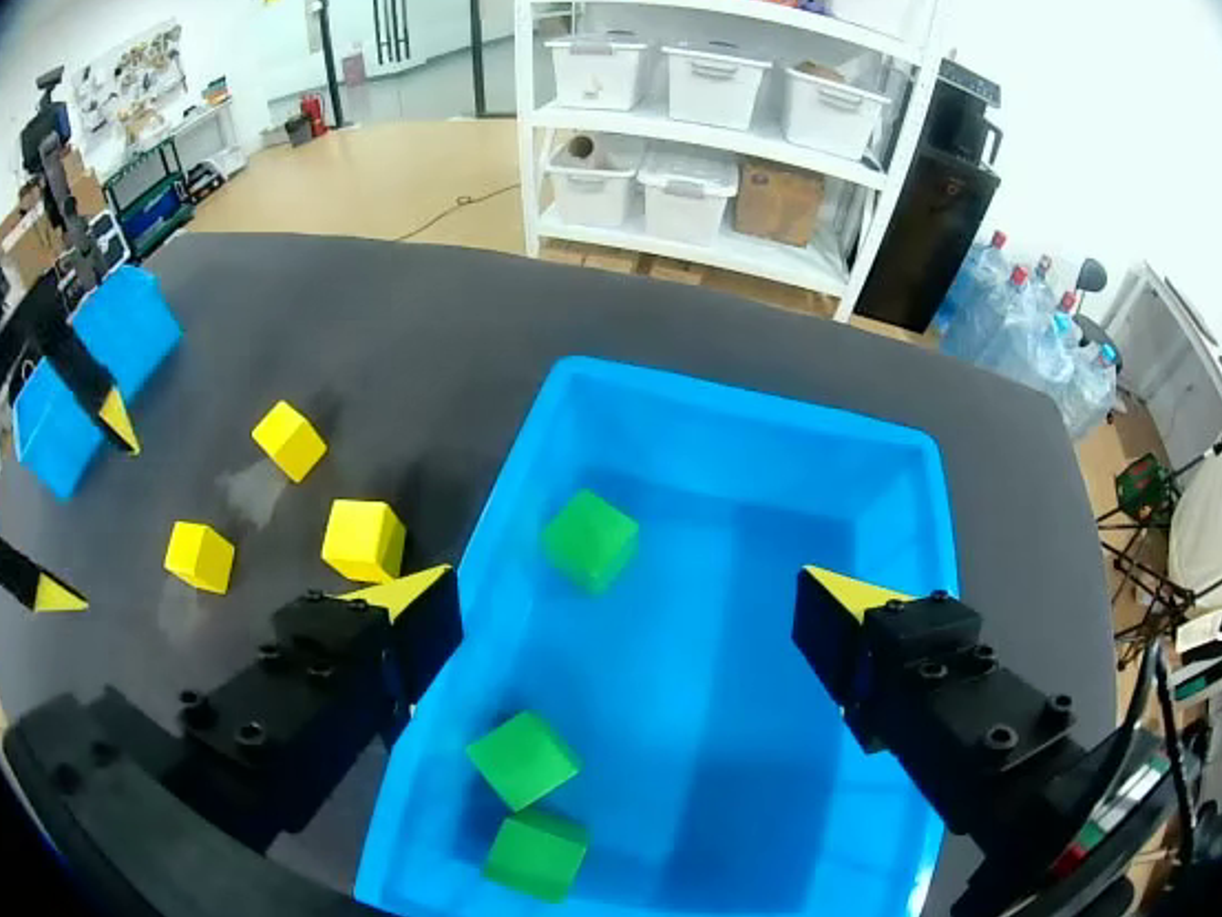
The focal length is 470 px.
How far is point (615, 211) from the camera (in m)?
1.369
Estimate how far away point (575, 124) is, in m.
1.145
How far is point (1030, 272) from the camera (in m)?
1.138
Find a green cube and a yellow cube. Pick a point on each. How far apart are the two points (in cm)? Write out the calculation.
Green cube: pixel (588, 542), depth ≈ 18.0 cm
Yellow cube: pixel (288, 438), depth ≈ 20.2 cm
Offset across the image ≈ 17.7 cm
Depth offset = 20.2 - 18.0 = 2.2 cm
Distance = √(offset across the image² + depth offset²) = √(17.7² + 2.2²) = 17.8 cm
